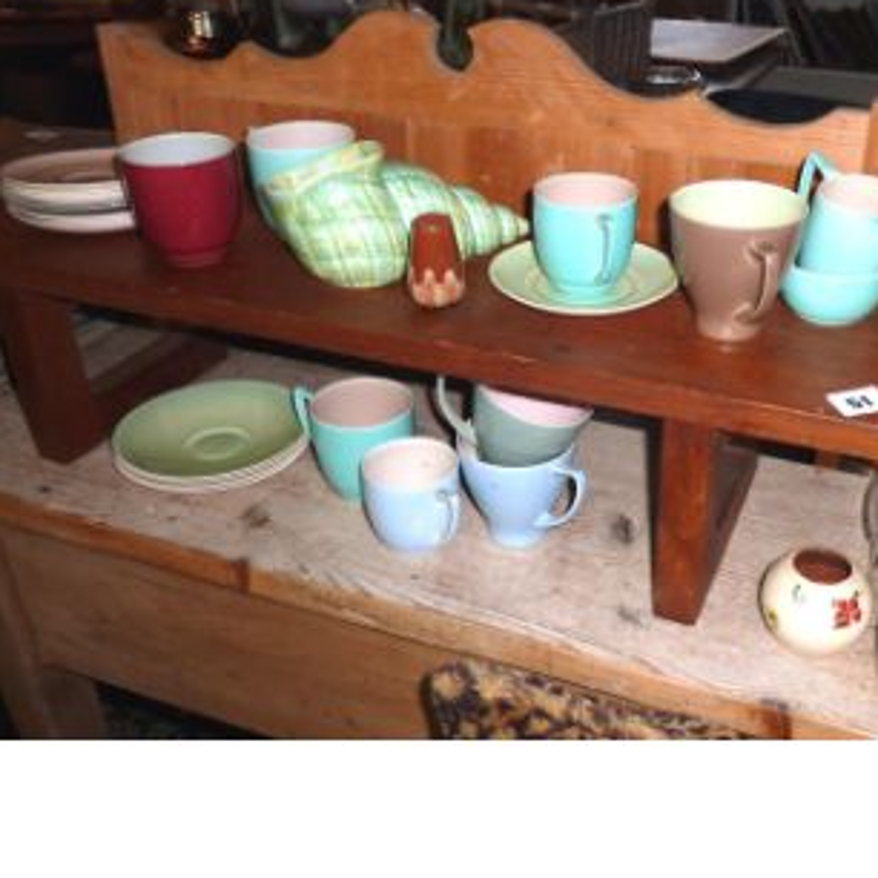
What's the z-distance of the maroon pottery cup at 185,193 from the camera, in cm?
85.0 centimeters
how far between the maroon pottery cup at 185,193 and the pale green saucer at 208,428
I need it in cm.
25.6 centimeters
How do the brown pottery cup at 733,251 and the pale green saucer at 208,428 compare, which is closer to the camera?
The brown pottery cup
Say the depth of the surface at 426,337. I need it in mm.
802 millimeters
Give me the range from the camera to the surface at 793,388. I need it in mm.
750 millimeters
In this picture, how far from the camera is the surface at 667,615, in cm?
85.9 centimeters
